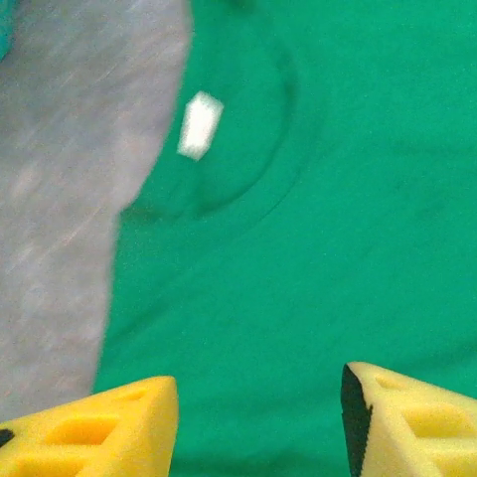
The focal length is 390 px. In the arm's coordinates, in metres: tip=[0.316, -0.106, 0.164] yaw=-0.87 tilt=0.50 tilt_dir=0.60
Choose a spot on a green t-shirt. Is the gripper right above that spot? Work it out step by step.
Green t-shirt: pixel (376, 209)
Going straight down, the gripper lands at: (247, 306)
Error right in the image ≈ 0.082 m
Error up in the image ≈ 0.059 m
Image right, in the arm's axes = (cos(yaw), sin(yaw)) = (cos(-0.87), sin(-0.87)) = (0.645, -0.764)
Image up, in the arm's axes = (-sin(yaw), cos(yaw)) = (0.764, 0.645)
Move = error right × image right + error up × image up = 0.082 × (0.645, -0.764) + 0.059 × (0.764, 0.645) = (0.098, -0.025) m
Target = tip + move = (0.316, -0.106) + (0.098, -0.025) = (0.414, -0.131) m
Length of the move = √(0.098² + (-0.025)²) = 0.101 m
Lined up (within 0.02 m)? 0.101 ≥ 0.02, so no
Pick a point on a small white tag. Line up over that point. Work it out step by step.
Small white tag: pixel (202, 116)
Going straight down, the gripper lands at: (247, 306)
Error right in the image ≈ -0.029 m
Error up in the image ≈ 0.121 m
Image right, in the arm's axes = (cos(yaw), sin(yaw)) = (cos(-0.87), sin(-0.87)) = (0.645, -0.764)
Image up, in the arm's axes = (-sin(yaw), cos(yaw)) = (0.764, 0.645)
Move = error right × image right + error up × image up = -0.029 × (0.645, -0.764) + 0.121 × (0.764, 0.645) = (0.074, 0.100) m
Target = tip + move = (0.316, -0.106) + (0.074, 0.100) = (0.390, -0.006) m
Length of the move = √(0.074² + 0.100²) = 0.124 m
Lined up already (within 0.02 m)? 0.124 ≥ 0.02, so no
